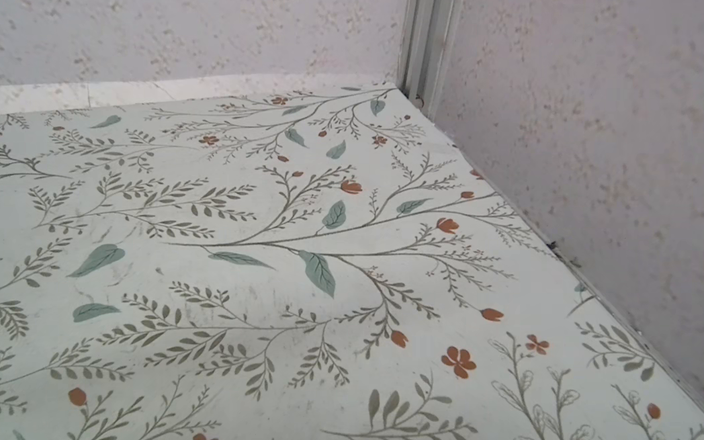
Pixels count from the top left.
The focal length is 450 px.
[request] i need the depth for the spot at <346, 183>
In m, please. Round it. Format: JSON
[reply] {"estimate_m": 0.36}
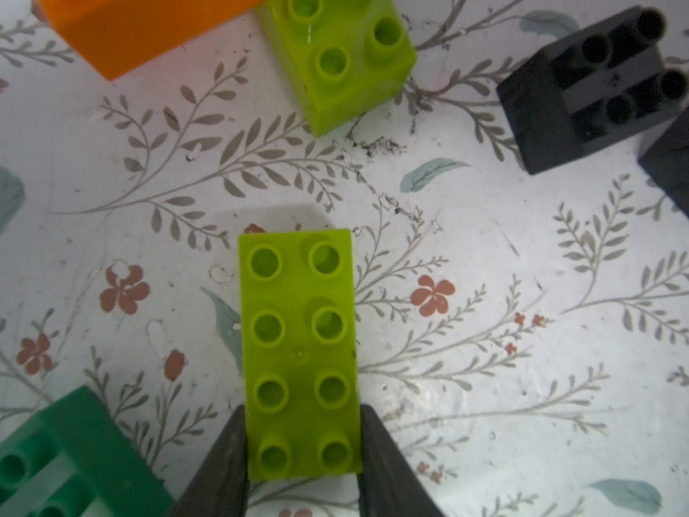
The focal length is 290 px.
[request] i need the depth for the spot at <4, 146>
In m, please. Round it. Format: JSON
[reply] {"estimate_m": 0.08}
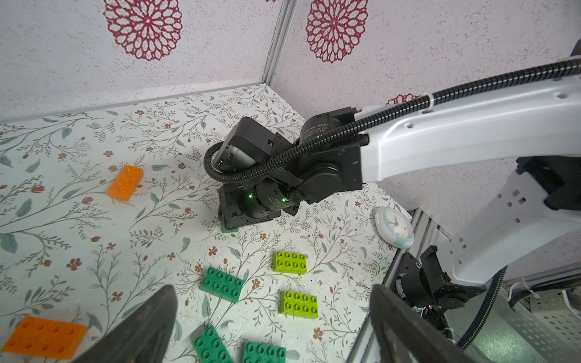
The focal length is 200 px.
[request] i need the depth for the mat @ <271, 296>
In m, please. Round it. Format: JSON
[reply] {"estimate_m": 0.36}
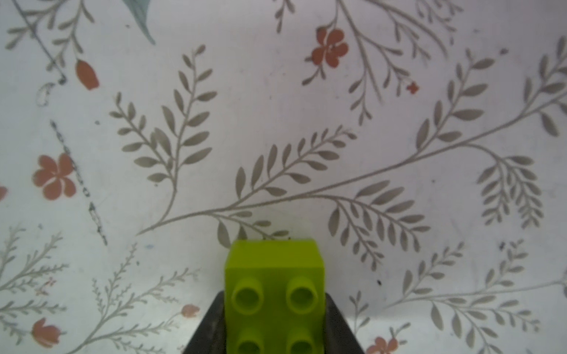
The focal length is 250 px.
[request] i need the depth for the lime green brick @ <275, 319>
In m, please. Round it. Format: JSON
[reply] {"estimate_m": 0.08}
